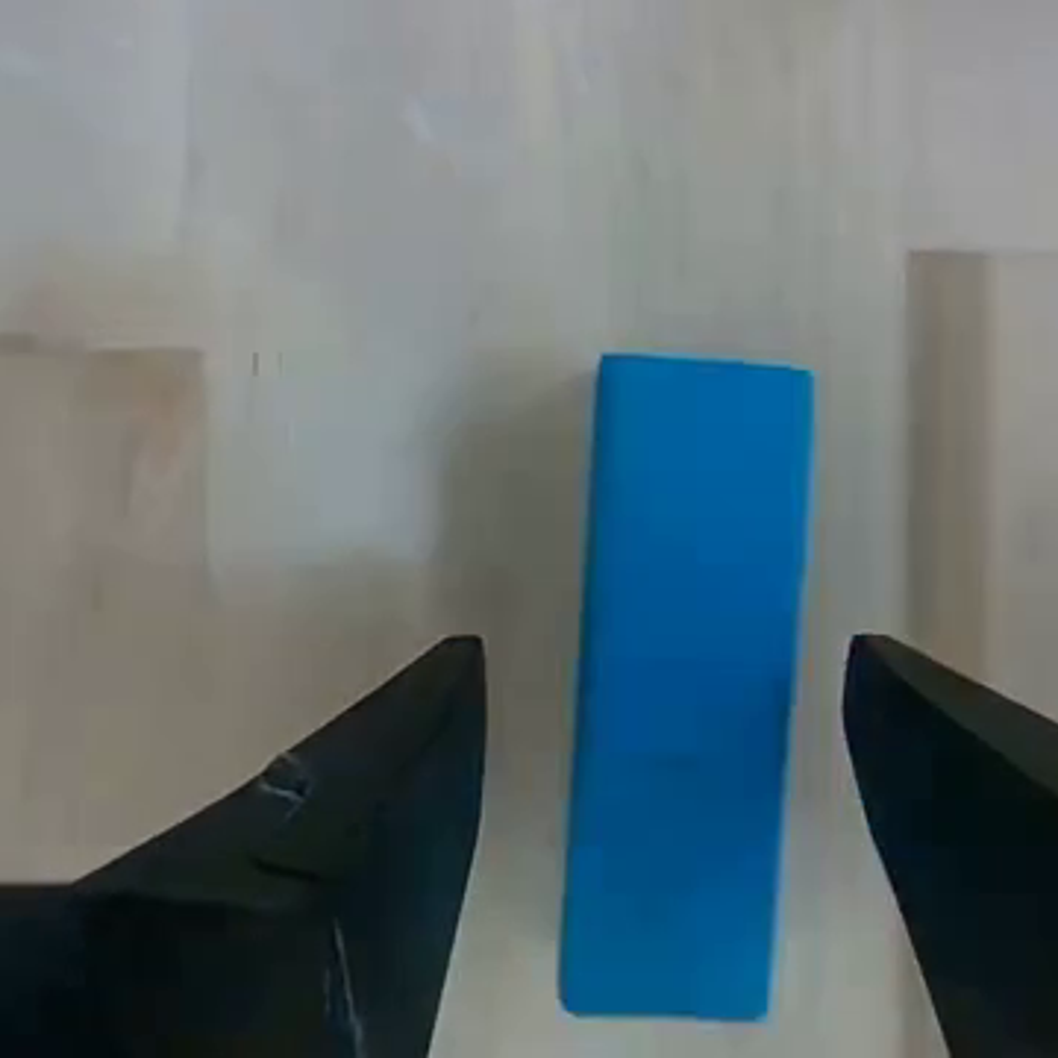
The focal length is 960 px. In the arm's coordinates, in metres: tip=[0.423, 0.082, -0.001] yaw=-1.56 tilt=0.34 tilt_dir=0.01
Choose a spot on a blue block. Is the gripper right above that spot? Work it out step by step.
Blue block: pixel (689, 683)
Going straight down, the gripper lands at: (689, 682)
Offset right in the picture ≈ -0.001 m
Offset up in the picture ≈ 0.001 m
Picture right, in the arm's axes = (cos(yaw), sin(yaw)) = (cos(-1.56), sin(-1.56)) = (0.011, -1.000)
Picture up, in the arm's axes = (-sin(yaw), cos(yaw)) = (1.000, 0.011)
Move = offset right × picture right + offset up × picture up = -0.001 × (0.011, -1.000) + 0.001 × (1.000, 0.011) = (0.001, 0.001) m
Goal = tip + move = (0.423, 0.082) + (0.001, 0.001) = (0.424, 0.083) m
Distance to move = √(0.001² + 0.001²) = 0.001 m
Lined up (within 0.02 m)? 0.001 < 0.02, so yes
